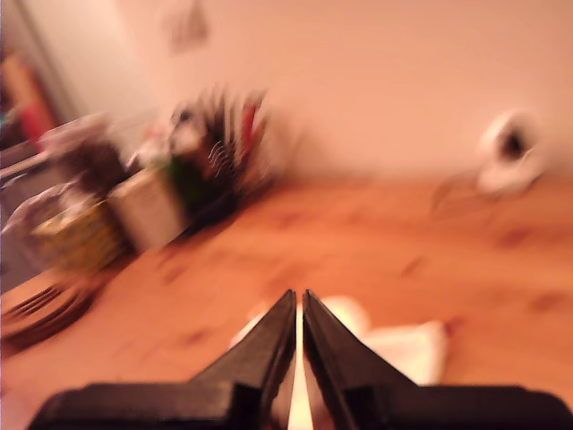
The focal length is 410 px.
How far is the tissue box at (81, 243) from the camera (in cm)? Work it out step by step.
Physical span: about 13.9 cm
Edges: (65, 213), (96, 270)
Apparent span = sqrt((96 - 65)^2 + (270 - 213)^2) = 65 px
Distance from the camera = focal length * physical span / apparent span = 410 * 13.9 / 65 = 87.7 cm
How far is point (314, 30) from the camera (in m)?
0.828
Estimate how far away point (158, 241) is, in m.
0.914
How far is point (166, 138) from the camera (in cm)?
102.2
